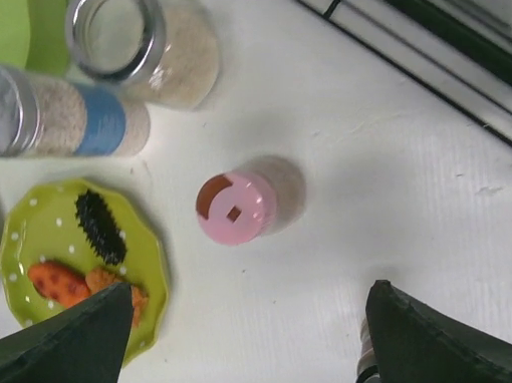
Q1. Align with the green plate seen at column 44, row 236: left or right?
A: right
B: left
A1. B

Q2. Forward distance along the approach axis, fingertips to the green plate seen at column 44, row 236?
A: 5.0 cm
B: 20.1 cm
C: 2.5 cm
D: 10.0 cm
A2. B

